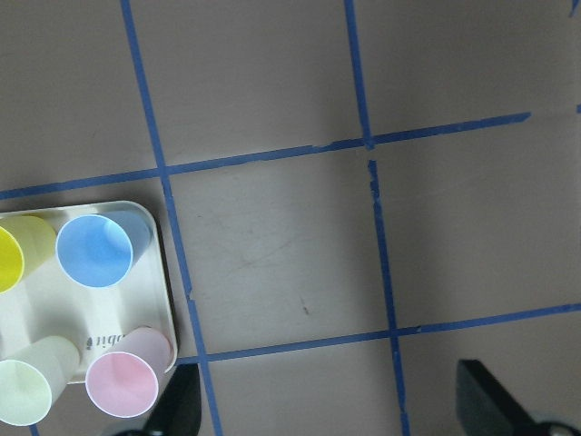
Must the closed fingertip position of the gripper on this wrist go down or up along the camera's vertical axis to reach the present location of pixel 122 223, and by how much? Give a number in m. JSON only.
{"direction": "up", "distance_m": 0.053}

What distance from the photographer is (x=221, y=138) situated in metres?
0.48

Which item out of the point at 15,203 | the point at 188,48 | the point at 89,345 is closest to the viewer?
the point at 188,48

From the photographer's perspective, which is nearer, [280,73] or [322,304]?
[280,73]

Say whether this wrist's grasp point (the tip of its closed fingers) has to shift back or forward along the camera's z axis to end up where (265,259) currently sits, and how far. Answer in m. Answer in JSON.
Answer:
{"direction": "forward", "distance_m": 0.347}

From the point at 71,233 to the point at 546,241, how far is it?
0.53 metres

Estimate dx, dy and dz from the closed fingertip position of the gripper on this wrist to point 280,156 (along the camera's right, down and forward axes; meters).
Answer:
(-0.026, -0.130, 0.324)

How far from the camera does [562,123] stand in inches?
18.71

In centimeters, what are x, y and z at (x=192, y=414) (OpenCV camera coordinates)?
(-3.2, 6.2, 13.5)

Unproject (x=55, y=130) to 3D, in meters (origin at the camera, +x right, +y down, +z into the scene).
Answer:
(-0.271, -0.102, 0.480)

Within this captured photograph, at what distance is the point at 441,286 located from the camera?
0.51 m

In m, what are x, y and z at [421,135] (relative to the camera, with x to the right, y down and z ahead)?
(0.146, -0.095, 0.479)

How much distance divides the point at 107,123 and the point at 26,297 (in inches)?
9.41

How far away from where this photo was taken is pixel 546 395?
539 mm

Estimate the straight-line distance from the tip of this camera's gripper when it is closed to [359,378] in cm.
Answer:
40.9

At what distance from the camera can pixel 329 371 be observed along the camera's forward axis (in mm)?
535

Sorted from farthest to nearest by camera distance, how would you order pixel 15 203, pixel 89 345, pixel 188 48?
pixel 89 345 > pixel 15 203 > pixel 188 48

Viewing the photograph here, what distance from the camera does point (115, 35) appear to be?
1.512 ft

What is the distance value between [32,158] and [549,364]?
2.223 feet

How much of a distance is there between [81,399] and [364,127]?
1.627 ft

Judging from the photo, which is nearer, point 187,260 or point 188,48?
point 188,48

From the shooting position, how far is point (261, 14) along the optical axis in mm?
456

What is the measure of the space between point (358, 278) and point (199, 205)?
8.24 inches

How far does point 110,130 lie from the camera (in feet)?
1.57

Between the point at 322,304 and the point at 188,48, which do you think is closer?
the point at 188,48

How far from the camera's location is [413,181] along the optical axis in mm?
489

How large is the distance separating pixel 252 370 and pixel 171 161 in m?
0.28
